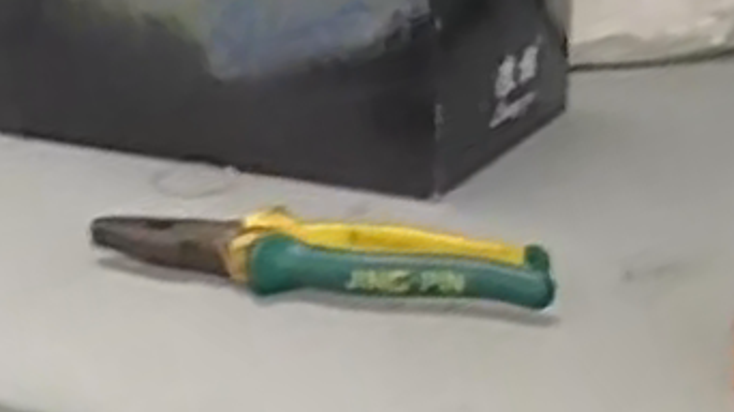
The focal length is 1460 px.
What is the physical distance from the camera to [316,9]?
2.355 ft

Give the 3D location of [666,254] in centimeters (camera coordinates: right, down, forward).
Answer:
(12.9, 2.1, 62.4)

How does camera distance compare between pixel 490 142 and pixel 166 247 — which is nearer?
pixel 166 247

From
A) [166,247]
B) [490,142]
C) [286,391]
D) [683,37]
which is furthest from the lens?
[683,37]

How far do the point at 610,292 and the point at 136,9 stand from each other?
0.323m

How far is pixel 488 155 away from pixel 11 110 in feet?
0.895

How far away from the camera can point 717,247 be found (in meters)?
0.615

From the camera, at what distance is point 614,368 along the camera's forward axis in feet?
1.759

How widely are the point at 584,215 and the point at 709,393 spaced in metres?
0.190

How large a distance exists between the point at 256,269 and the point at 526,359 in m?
0.122

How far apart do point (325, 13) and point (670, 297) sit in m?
0.237

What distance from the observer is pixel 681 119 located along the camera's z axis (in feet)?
2.667

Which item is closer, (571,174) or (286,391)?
(286,391)

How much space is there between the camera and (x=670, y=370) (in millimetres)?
530

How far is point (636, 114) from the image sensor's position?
83.9cm

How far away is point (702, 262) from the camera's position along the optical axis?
1.987 ft

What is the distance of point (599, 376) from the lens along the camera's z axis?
531 mm

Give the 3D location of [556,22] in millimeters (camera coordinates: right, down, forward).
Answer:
(109, -105, 832)

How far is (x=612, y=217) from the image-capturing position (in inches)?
26.89

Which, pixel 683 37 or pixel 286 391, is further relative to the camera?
pixel 683 37

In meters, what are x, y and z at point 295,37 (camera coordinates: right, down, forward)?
(-0.035, -0.083, 0.730)

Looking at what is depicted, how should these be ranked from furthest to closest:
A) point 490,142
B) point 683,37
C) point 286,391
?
point 683,37
point 490,142
point 286,391
